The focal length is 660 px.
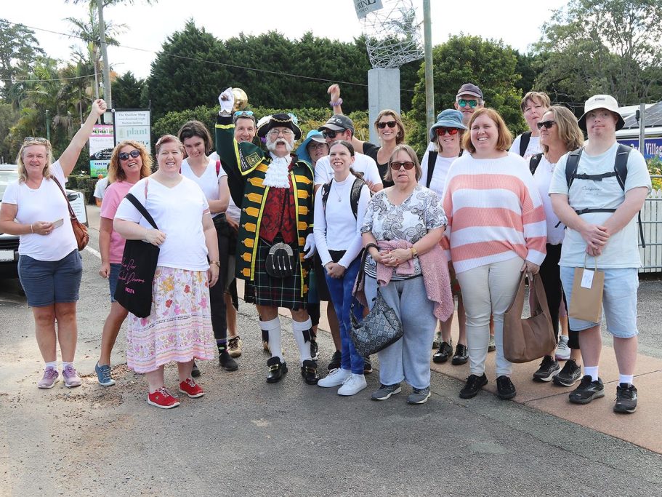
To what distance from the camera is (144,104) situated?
3791cm

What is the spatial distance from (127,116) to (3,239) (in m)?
18.2

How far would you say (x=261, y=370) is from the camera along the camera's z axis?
18.7 ft

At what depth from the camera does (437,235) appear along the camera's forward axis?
4596mm

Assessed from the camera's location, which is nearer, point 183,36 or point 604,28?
point 183,36

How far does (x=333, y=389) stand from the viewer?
5.17 meters

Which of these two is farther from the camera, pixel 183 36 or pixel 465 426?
pixel 183 36

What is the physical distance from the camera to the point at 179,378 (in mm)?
5295

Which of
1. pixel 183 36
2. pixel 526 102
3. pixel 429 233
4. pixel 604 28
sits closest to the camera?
pixel 429 233

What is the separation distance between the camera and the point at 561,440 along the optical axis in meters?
4.00

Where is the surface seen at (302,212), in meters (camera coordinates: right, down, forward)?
(-0.22, -0.28, 5.22)

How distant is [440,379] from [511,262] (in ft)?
4.00

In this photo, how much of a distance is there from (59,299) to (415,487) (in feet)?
10.8

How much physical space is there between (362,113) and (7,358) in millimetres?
25910

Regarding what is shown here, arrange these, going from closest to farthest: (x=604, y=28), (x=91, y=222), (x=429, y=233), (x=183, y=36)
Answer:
(x=429, y=233)
(x=91, y=222)
(x=183, y=36)
(x=604, y=28)

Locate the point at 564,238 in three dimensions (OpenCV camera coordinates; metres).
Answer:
(1.65, -0.07, 4.67)

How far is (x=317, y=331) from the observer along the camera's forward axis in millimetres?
7042

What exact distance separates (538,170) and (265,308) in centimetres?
241

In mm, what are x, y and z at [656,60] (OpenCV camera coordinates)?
(22764, -13111, 46284)

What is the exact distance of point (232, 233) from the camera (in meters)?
5.83

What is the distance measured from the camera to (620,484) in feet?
11.2

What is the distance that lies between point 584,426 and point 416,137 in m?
21.3

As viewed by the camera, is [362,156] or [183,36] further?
[183,36]
